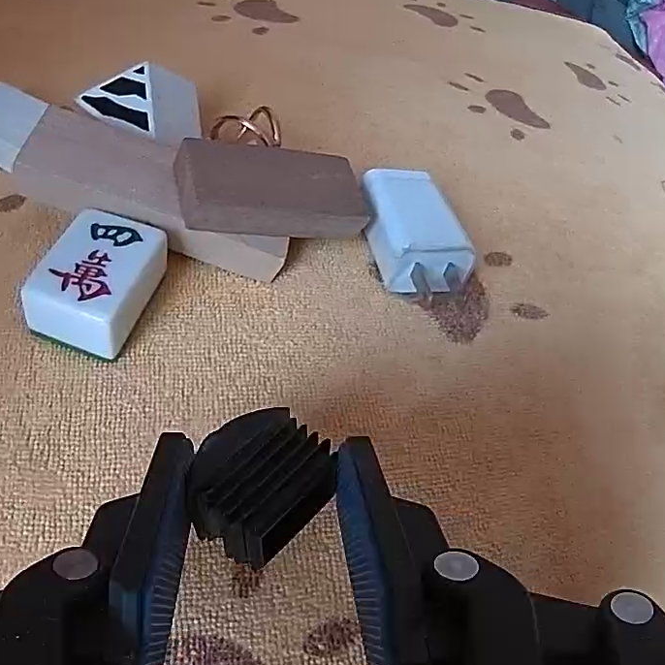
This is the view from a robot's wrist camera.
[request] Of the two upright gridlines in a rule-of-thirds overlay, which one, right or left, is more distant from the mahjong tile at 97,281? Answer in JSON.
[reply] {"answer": "right"}
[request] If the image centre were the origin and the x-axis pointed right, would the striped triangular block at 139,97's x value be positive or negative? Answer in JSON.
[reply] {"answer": "negative"}
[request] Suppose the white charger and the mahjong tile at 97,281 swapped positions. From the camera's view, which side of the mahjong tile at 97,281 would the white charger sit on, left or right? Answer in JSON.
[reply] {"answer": "left"}
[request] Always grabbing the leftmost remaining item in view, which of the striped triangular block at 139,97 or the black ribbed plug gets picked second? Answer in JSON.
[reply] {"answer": "the black ribbed plug"}
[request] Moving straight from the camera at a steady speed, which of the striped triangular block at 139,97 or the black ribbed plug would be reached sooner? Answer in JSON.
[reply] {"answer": "the black ribbed plug"}
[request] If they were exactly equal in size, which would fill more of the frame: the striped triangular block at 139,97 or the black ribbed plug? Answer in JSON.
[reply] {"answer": "the black ribbed plug"}
